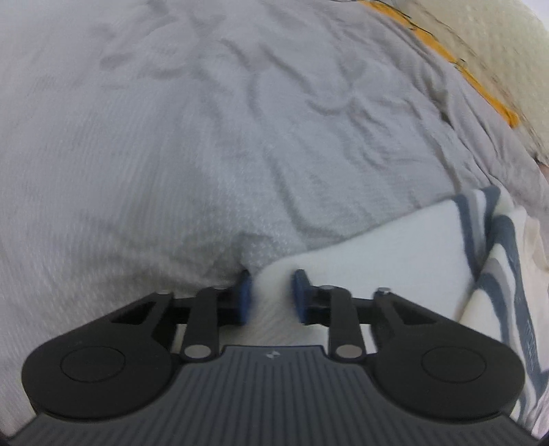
<question>Please report the distance between the lens and pixel (346, 149). In millimetres, please.</question>
<answer>267mm</answer>
<question>Which is more close to camera, pixel (77, 217) or pixel (454, 78)?</question>
<answer>pixel (77, 217)</answer>
<question>Which one is farther, camera-wise: pixel (341, 25) or pixel (313, 188)?</question>
<answer>pixel (341, 25)</answer>
<question>Please estimate how far pixel (77, 217) lies from pixel (313, 188). In millimetres, please.</question>
<answer>198mm</answer>
<question>Does pixel (173, 91) or pixel (208, 51) sit farther from the camera?</question>
<answer>pixel (208, 51)</answer>
